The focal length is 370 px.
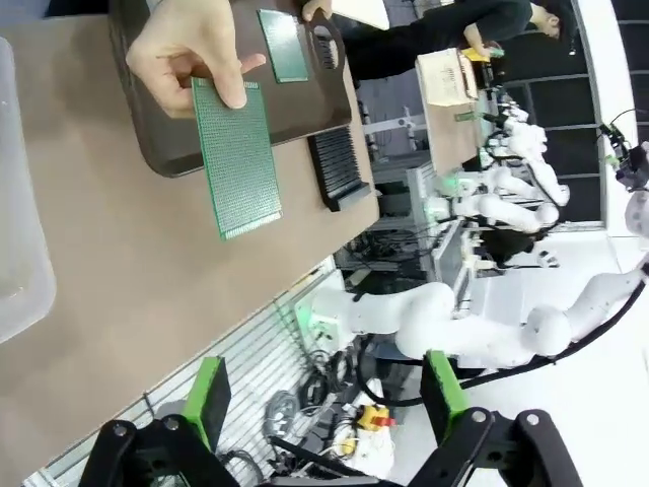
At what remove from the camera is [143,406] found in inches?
23.68

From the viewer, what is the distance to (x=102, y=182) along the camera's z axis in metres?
0.453

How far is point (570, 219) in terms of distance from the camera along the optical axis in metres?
5.080

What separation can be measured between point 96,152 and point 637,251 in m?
6.051

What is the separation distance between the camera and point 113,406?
445 mm

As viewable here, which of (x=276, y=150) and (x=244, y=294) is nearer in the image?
(x=244, y=294)

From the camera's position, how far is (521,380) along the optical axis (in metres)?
2.601

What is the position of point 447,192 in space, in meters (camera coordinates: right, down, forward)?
(0.787, -0.353, 2.270)

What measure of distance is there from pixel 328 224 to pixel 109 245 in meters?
0.566

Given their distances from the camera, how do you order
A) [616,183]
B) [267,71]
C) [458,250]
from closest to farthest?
[267,71], [458,250], [616,183]

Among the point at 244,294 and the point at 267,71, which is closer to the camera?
the point at 267,71

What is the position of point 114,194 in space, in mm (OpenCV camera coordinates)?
(-310, -76, 468)

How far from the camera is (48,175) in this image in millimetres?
380

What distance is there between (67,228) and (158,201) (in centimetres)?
16.0

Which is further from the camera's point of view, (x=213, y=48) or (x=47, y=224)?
(x=47, y=224)

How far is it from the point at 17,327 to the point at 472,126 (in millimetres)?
2841

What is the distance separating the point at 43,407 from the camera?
0.350 metres

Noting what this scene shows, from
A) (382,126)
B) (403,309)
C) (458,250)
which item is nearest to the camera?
(403,309)

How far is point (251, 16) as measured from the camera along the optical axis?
19.11 inches

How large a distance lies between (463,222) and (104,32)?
2.473 metres

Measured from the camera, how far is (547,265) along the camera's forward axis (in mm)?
2482

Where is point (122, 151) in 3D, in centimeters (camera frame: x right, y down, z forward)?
(-30.6, -14.2, 47.7)

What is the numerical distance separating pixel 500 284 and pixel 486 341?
1.622 m
